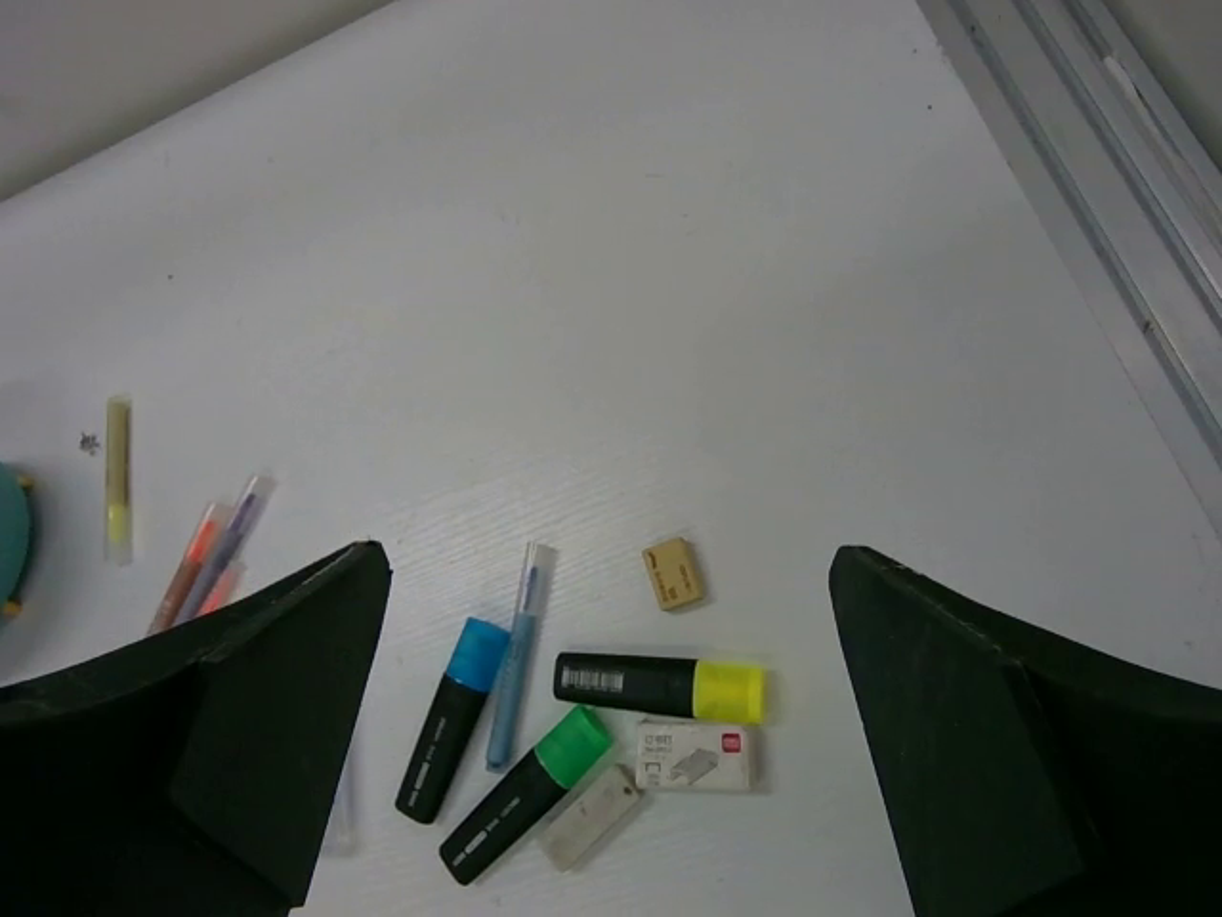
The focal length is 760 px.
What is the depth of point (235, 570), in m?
0.465
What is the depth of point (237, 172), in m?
0.558
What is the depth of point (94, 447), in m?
0.527
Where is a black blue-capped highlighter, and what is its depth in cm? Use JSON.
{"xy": [453, 717], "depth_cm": 38.5}
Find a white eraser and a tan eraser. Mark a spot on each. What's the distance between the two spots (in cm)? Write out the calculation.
White eraser: at (697, 755), depth: about 34.7 cm
Tan eraser: at (669, 570), depth: about 37.7 cm
Offset in the image plane: about 8.2 cm
Depth offset = 37.7 - 34.7 = 3.0 cm
Total distance = sqrt(offset in the image plane^2 + depth offset^2) = sqrt(8.2^2 + 3.0^2) = 8.7 cm
